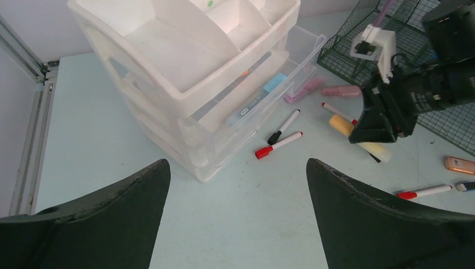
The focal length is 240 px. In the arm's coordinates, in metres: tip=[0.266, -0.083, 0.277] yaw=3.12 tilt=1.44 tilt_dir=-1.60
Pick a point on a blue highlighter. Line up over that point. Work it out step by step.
Blue highlighter: at (279, 78)
Spot straight below the gripper: (237, 239)
Error right in the image ≈ 0.062 m
Error up in the image ≈ 0.186 m
Image right, in the arm's axes = (cos(yaw), sin(yaw)) = (cos(3.12), sin(3.12)) = (-1.000, 0.022)
Image up, in the arm's axes = (-sin(yaw), cos(yaw)) = (-0.022, -1.000)
Move = error right * image right + error up * image up = 0.062 * (-1.000, 0.022) + 0.186 * (-0.022, -1.000) = (-0.066, -0.185) m
New position = tip + move = (0.266, -0.083) + (-0.066, -0.185) = (0.200, -0.268) m
Distance to move = sqrt((-0.066)^2 + (-0.185)^2) = 0.196 m
Already lined up (within 0.02 m)? 0.196 >= 0.02, so no
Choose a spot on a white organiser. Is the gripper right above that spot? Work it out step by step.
White organiser: at (177, 47)
Spot straight below the gripper: (237, 239)
Error right in the image ≈ -0.075 m
Error up in the image ≈ 0.193 m
Image right, in the arm's axes = (cos(yaw), sin(yaw)) = (cos(3.12), sin(3.12)) = (-1.000, 0.022)
Image up, in the arm's axes = (-sin(yaw), cos(yaw)) = (-0.022, -1.000)
Move = error right * image right + error up * image up = -0.075 * (-1.000, 0.022) + 0.193 * (-0.022, -1.000) = (0.071, -0.195) m
New position = tip + move = (0.266, -0.083) + (0.071, -0.195) = (0.337, -0.278) m
Distance to move = sqrt(0.071^2 + (-0.195)^2) = 0.208 m
Lined up (within 0.02 m)? 0.208 >= 0.02, so no
